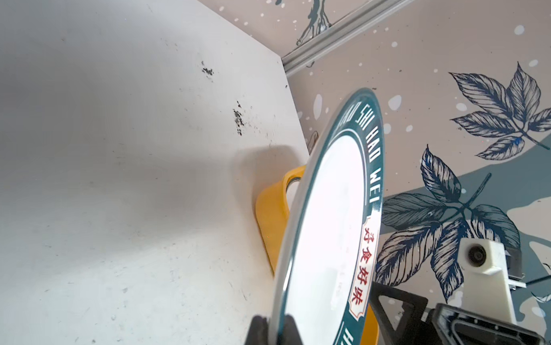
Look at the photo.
Checking: how far is point x=192, y=220 from my camera right now?
=> Around 33.1 centimetres
Estimate the distance from the camera to point x=56, y=320.
=> Around 19.7 centimetres
Work out how far point x=188, y=153 is from point x=192, y=220.
=> Around 8.6 centimetres
Estimate the camera's range to point x=274, y=126.
=> Around 59.9 centimetres
point x=374, y=39 further from lens than point x=502, y=210
Answer yes or no.
=> Yes
distance from point x=374, y=39 to point x=56, y=320?
=> Around 77.2 centimetres
Is the distance from the camera to point x=486, y=69 greater than the distance to point x=188, y=153? Answer yes or no.
=> Yes
need distance point x=502, y=210 to point x=486, y=69
=> Around 27.8 centimetres
